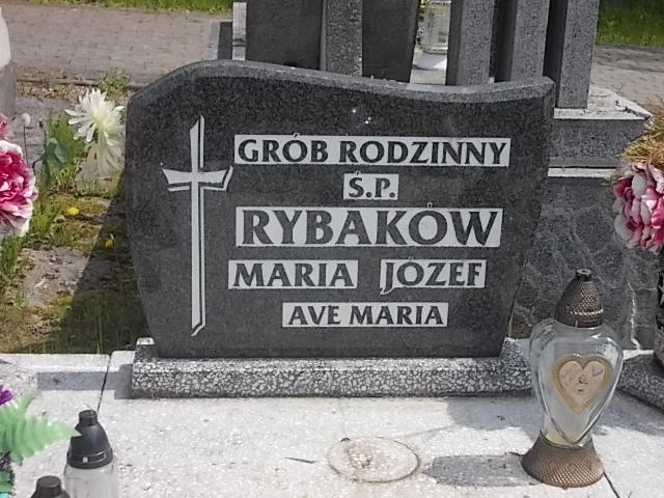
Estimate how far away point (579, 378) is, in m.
1.68
